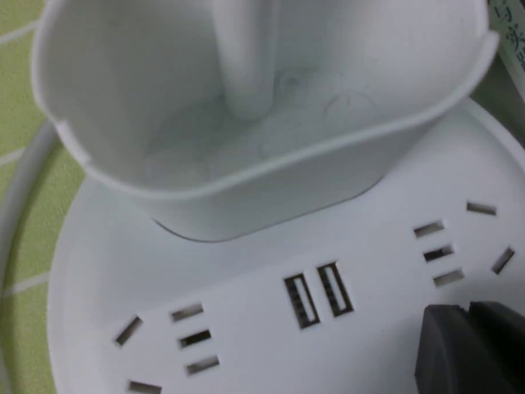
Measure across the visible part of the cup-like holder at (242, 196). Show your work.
True size: about 5.7 cm
Edges: (51, 120), (437, 120)
Apparent size = 437 - 51 = 386 px
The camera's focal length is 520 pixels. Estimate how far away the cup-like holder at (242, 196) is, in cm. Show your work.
Distance = focal length * true size / apparent size = 520 * 5.7 / 386 = 7.7 cm
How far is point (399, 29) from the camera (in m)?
0.108
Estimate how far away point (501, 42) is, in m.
0.138
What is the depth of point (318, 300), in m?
0.125
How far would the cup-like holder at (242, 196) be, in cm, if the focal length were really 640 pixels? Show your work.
Distance = focal length * true size / apparent size = 640 * 5.7 / 386 = 9.5 cm
